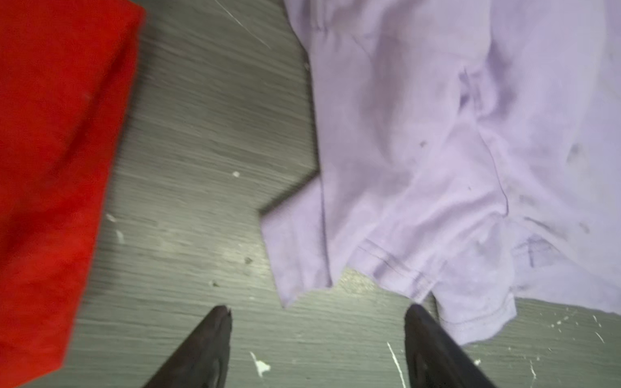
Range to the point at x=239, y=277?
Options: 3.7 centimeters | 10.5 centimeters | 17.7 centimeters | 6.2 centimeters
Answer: 17.7 centimeters
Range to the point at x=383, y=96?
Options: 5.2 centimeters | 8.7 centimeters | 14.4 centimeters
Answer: 14.4 centimeters
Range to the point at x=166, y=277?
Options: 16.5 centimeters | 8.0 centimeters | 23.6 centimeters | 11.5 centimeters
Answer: 16.5 centimeters
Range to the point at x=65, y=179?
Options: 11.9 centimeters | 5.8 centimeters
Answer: 11.9 centimeters
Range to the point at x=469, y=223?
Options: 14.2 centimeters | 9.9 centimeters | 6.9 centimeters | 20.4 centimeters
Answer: 20.4 centimeters
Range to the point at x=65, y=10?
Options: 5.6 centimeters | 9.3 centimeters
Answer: 9.3 centimeters
